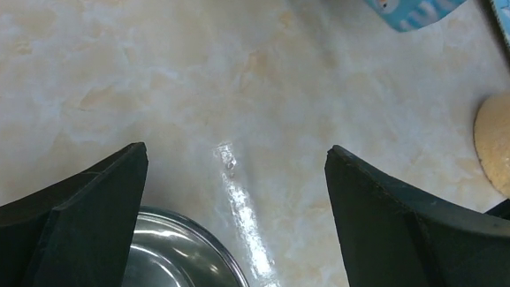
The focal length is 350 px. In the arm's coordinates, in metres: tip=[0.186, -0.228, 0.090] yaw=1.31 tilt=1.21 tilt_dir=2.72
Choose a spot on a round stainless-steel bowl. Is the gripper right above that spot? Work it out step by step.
Round stainless-steel bowl: pixel (183, 276)
Where the gripper would land: (189, 174)
Offset right in the image ≈ -0.004 m
Offset up in the image ≈ -0.057 m
Image right, in the arm's axes = (cos(yaw), sin(yaw)) = (cos(1.31), sin(1.31)) = (0.258, 0.966)
Image up, in the arm's axes = (-sin(yaw), cos(yaw)) = (-0.966, 0.258)
Move = offset right * image right + offset up * image up = -0.004 * (0.258, 0.966) + (-0.057) * (-0.966, 0.258) = (0.054, -0.019) m
Goal = tip + move = (0.186, -0.228) + (0.054, -0.019) = (0.240, -0.247) m
Distance to move = sqrt(0.054^2 + (-0.019)^2) = 0.057 m
Lined up (within 0.02 m)? 0.057 >= 0.02, so no
